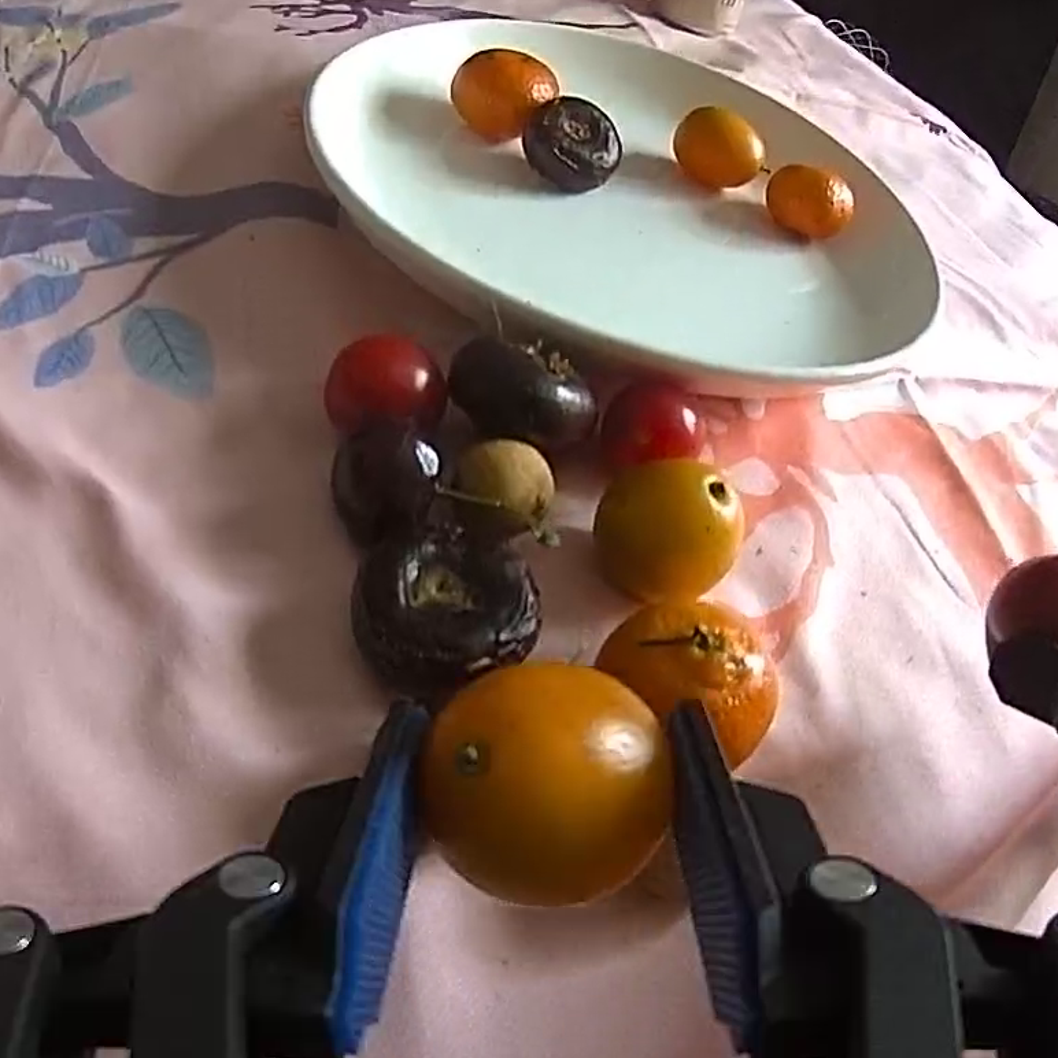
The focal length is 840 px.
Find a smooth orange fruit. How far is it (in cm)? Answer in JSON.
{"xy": [676, 653], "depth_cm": 16.7}
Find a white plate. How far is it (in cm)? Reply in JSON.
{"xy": [646, 269], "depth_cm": 29.8}
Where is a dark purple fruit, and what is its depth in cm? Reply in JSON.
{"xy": [569, 139], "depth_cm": 30.5}
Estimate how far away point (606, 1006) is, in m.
0.146
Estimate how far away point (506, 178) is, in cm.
31.4
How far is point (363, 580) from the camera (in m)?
0.178
